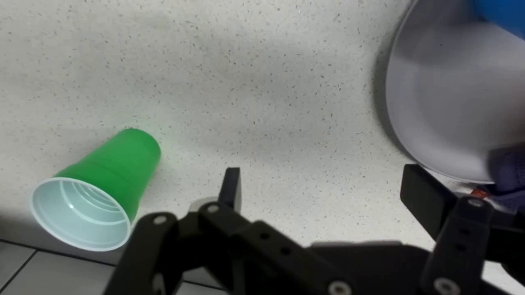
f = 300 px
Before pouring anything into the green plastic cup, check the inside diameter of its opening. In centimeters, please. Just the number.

8.9

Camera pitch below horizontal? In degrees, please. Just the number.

57

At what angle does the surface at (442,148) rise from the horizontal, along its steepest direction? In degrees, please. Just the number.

12

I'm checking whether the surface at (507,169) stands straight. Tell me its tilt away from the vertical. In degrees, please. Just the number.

82

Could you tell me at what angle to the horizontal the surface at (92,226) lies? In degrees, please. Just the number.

66

